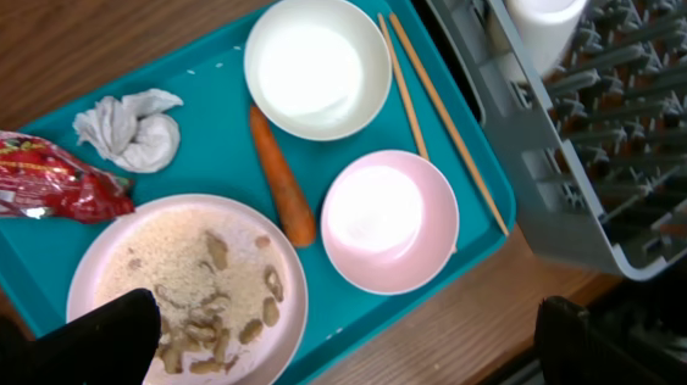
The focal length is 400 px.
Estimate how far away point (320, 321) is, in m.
0.365
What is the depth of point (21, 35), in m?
0.321
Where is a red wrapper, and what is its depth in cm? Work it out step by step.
Position in the image: (23, 178)
Edges: (41, 217), (48, 142)
Size in pixels = √((48 − 41)² + (217 − 142)²) = 75 px
True size ≈ 5.8 cm
Distance = focal length × true size ÷ size in pixels = 400 × 5.8 ÷ 75 = 30.9 cm
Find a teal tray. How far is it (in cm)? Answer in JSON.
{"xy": [32, 250], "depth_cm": 31.7}
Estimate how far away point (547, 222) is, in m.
0.368
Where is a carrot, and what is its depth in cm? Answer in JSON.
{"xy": [294, 212], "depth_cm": 33.3}
